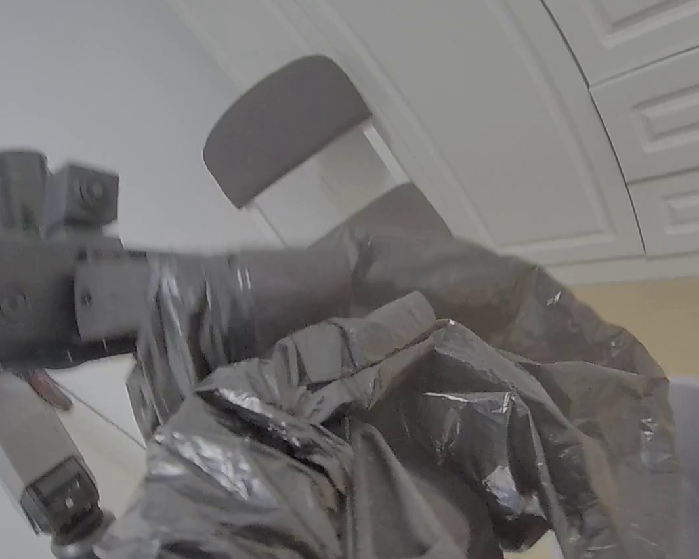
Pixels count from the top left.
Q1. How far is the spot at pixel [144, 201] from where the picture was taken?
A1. Roughly 864 mm

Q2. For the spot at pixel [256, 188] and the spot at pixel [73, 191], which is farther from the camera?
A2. The spot at pixel [256, 188]

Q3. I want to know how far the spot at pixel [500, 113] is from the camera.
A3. Roughly 554 mm

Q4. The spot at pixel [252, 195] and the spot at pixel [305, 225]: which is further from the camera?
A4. The spot at pixel [305, 225]

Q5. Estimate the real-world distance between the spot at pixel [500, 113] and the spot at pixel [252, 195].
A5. Roughly 554 mm

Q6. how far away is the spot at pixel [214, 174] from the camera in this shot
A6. Roughly 737 mm

